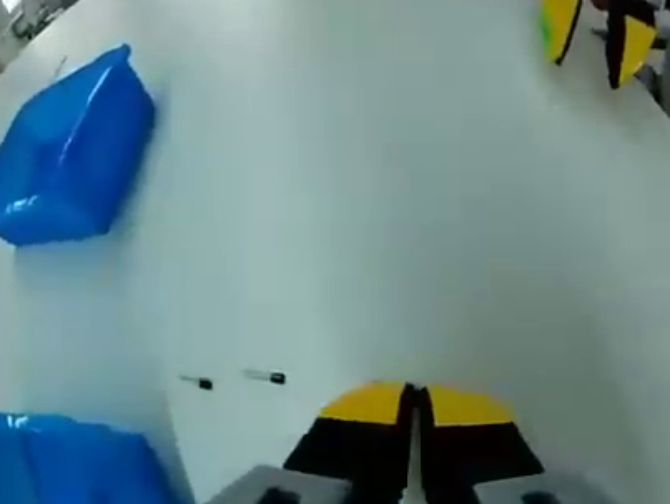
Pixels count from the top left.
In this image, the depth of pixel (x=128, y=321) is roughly 6.4 inches.
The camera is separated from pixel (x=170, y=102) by 8.6 inches.
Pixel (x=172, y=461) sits 5.2 inches from the camera.
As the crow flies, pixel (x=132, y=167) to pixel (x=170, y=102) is 2.2 inches.
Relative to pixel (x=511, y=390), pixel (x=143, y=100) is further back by 3.5 inches.
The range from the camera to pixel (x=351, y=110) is 7.1 inches.
